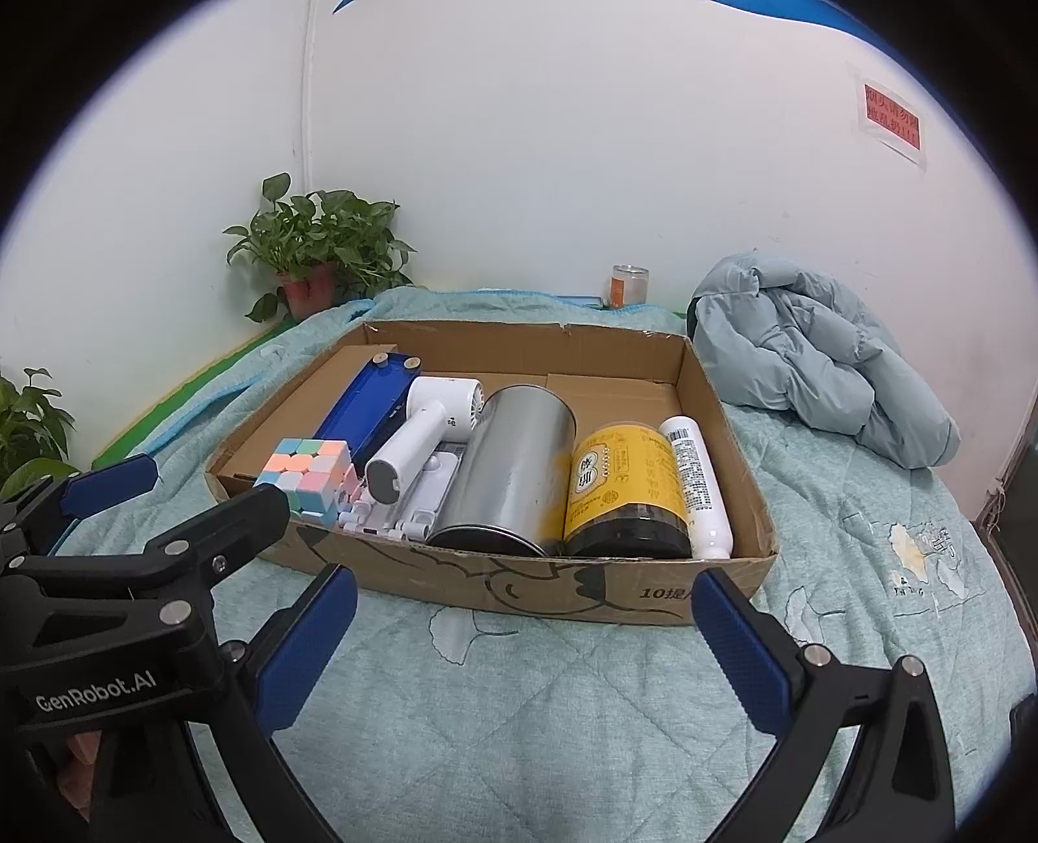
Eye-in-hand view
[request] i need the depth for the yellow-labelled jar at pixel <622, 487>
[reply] 23.9 centimetres
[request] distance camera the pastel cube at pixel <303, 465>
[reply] 24.8 centimetres
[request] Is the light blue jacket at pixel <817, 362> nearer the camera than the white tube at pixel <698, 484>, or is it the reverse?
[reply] the white tube
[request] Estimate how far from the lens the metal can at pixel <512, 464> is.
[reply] 26.4 centimetres
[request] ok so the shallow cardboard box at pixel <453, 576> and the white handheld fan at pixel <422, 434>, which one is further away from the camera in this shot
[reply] the white handheld fan
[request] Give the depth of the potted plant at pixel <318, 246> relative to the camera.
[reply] 67.6 centimetres
